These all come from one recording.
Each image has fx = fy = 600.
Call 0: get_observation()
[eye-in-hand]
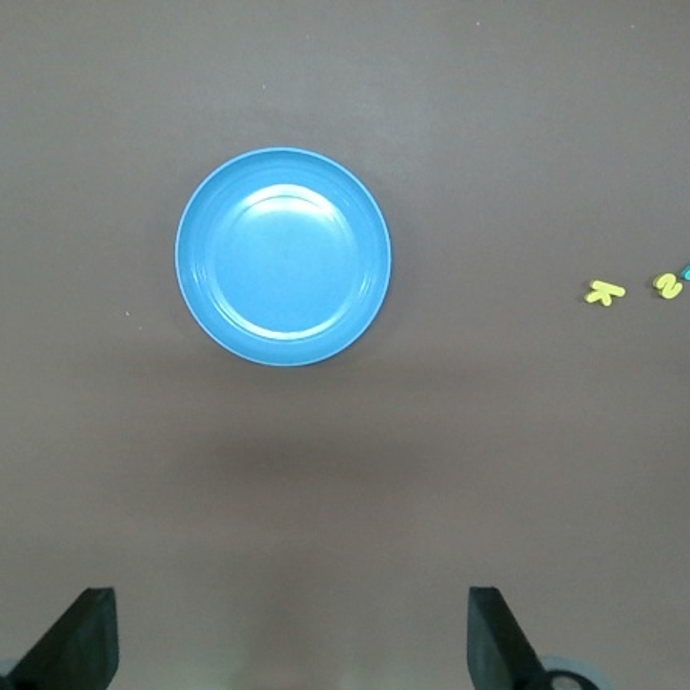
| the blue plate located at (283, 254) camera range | 56.0 centimeters |
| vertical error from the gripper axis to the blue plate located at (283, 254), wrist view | Up 14.1 centimeters |
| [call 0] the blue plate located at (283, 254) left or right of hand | Left |
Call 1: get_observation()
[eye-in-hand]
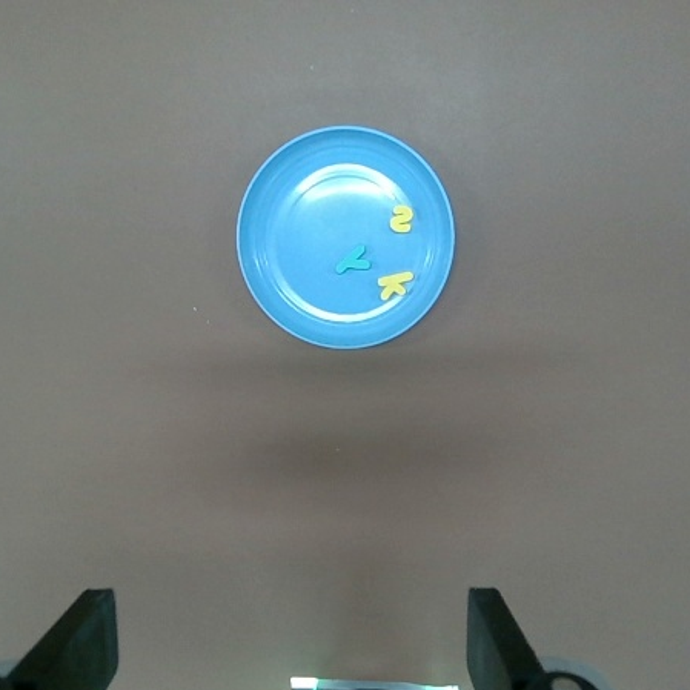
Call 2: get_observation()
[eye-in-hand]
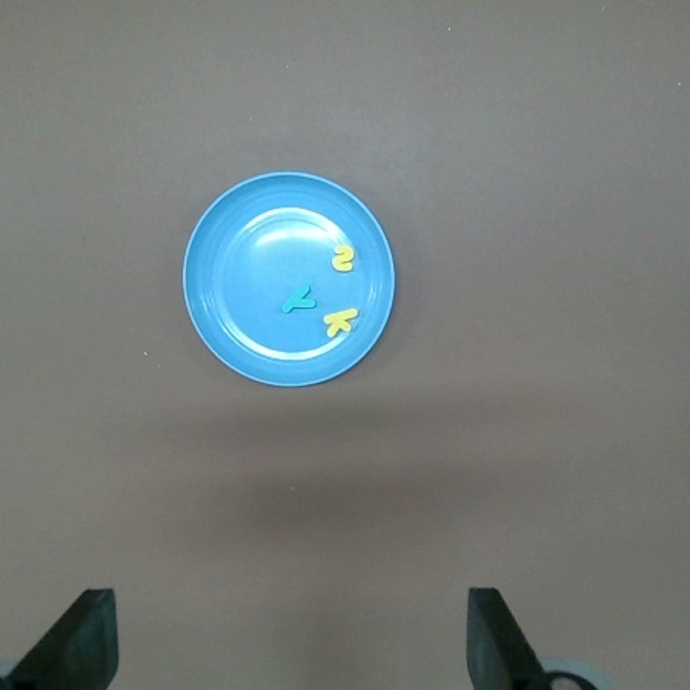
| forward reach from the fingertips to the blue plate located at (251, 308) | 42.0 centimeters |
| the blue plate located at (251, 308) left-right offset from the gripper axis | Left 6.8 centimeters |
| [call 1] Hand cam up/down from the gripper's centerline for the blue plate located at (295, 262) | Up |
